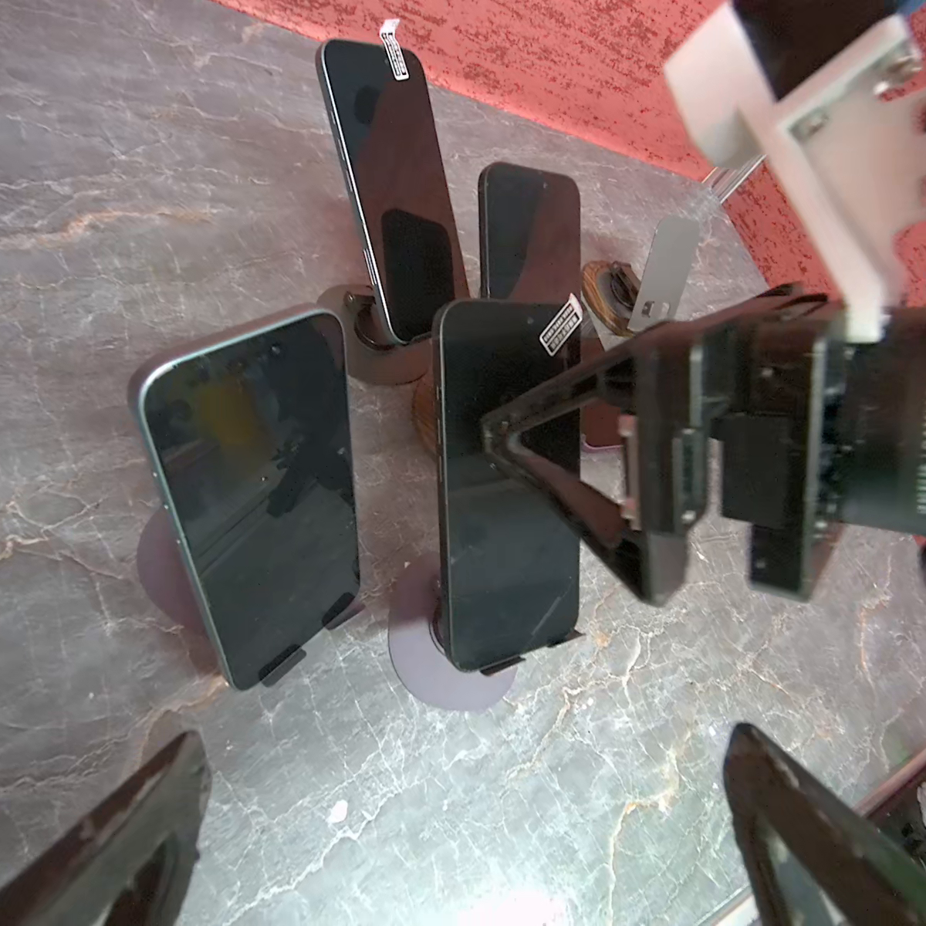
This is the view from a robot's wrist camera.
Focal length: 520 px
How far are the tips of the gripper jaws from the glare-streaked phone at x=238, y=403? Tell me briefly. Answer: About 11.8 cm from the glare-streaked phone at x=238, y=403.
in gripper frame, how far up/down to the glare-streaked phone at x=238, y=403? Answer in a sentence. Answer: Shift 3.0 cm up.
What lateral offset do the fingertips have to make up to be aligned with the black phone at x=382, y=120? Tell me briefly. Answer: About 4.2 cm left.
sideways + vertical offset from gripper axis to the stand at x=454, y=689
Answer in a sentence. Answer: Move 0.4 cm left and 14.5 cm down.
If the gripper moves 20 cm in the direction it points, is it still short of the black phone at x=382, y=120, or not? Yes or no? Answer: yes
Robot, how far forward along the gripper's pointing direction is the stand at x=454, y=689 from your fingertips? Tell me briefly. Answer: 14.2 cm more.
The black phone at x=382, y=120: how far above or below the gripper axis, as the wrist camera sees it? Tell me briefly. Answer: Estimate: 11.5 cm up.
